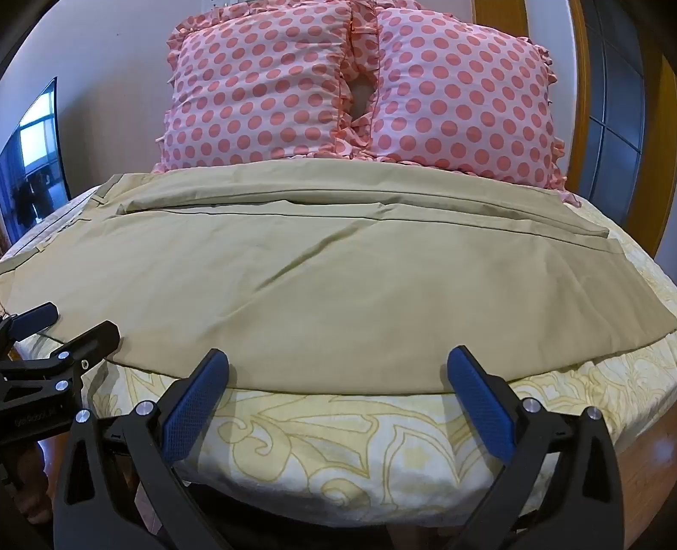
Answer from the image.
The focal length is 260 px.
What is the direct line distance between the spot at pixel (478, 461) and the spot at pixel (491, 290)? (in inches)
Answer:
Estimated: 4.5 inches.
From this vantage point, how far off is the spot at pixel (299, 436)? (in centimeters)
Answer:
About 8.9 centimeters from the camera.
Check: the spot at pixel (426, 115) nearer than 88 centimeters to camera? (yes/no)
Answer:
yes
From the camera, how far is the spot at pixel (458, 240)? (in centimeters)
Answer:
Maybe 21.3 centimeters.
